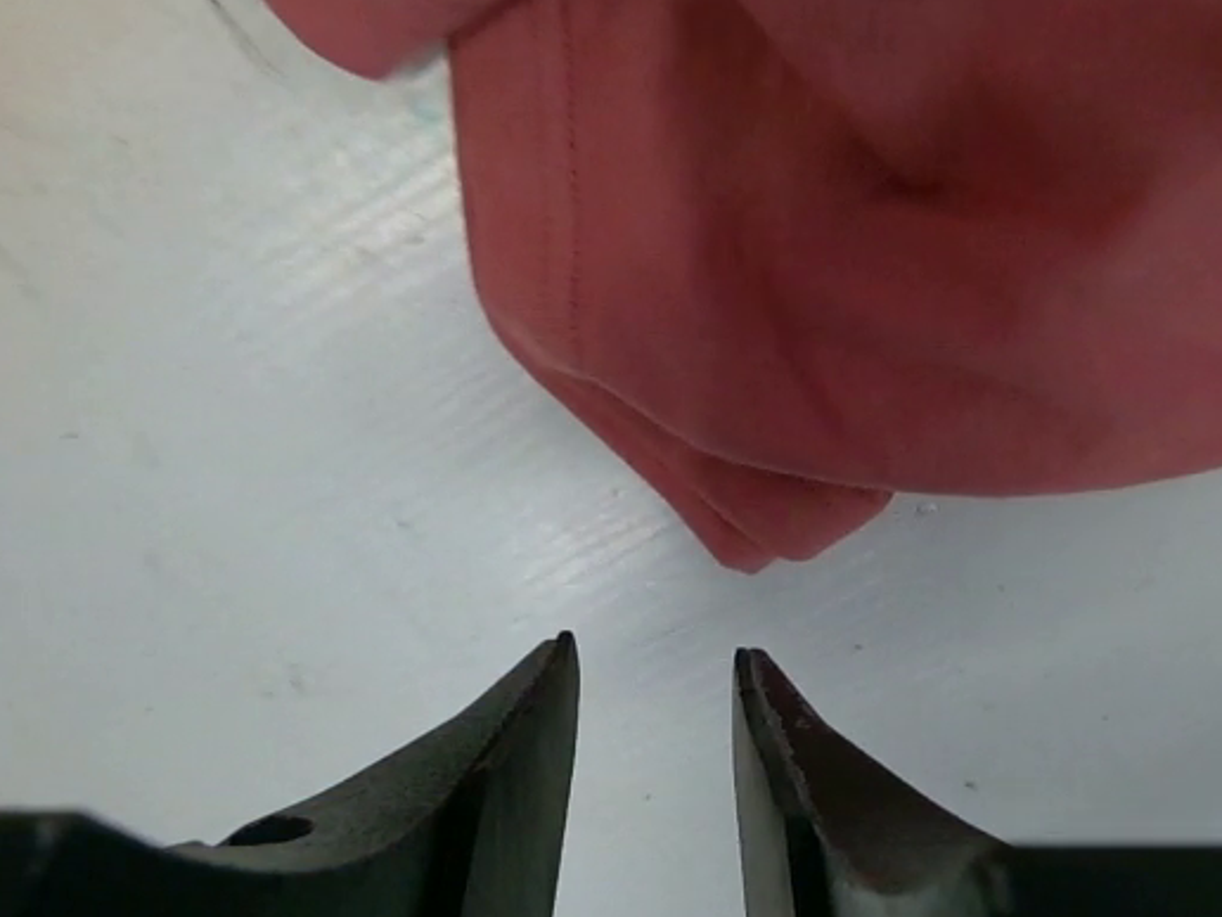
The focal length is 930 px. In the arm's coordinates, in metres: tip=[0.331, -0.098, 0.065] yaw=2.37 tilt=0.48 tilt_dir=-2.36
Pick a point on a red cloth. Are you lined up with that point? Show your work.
Red cloth: pixel (839, 242)
Where the gripper would land: (663, 536)
Gap right in the picture ≈ 0.031 m
Gap up in the picture ≈ 0.063 m
Picture right, in the arm's axes = (cos(yaw), sin(yaw)) = (cos(2.37), sin(2.37)) = (-0.717, 0.697)
Picture up, in the arm's axes = (-sin(yaw), cos(yaw)) = (-0.697, -0.717)
Move = gap right × picture right + gap up × picture up = 0.031 × (-0.717, 0.697) + 0.063 × (-0.697, -0.717) = (-0.066, -0.024) m
Goal = tip + move = (0.331, -0.098) + (-0.066, -0.024) = (0.265, -0.122) m
Length of the move = √((-0.066)² + (-0.024)²) = 0.070 m
Lined up (within 0.02 m)? 0.070 ≥ 0.02, so no
